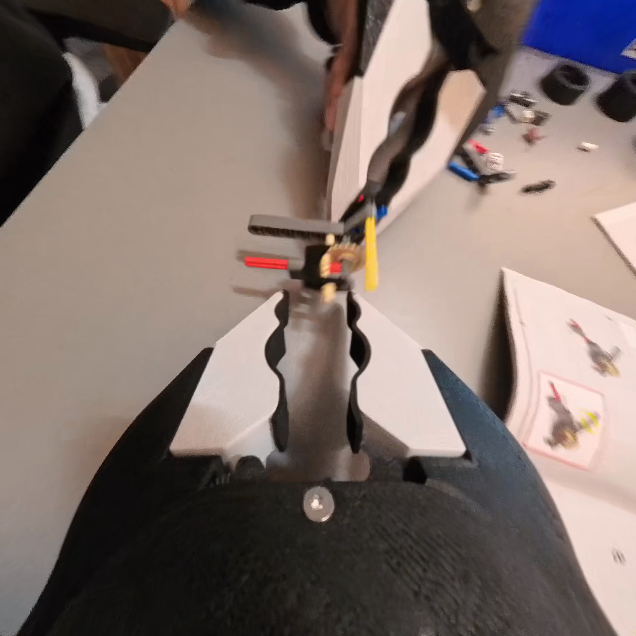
Operator: Of the point at (x=341, y=344) and the point at (x=468, y=269), is the latter farther from the camera? Yes or no?
Robot: Yes.
Operator: What depth would a depth sensor at the camera report for the point at (x=403, y=99)?
Robot: 166 mm.
Operator: Say which is more distant from the camera: the point at (x=265, y=507) or the point at (x=11, y=461).
Robot: The point at (x=11, y=461).
Operator: Estimate the distance from the camera to the point at (x=275, y=160).
Robot: 195 mm.
Operator: What distance is the point at (x=420, y=161) from the camera at?
Robot: 142 mm.
Operator: Please compute the straight-line distance between the point at (x=403, y=99) and the point at (x=265, y=507).
Robot: 215 mm.
Operator: Taking depth into account, what's the distance between the point at (x=420, y=161) and the point at (x=275, y=160)?
Robot: 106 mm.
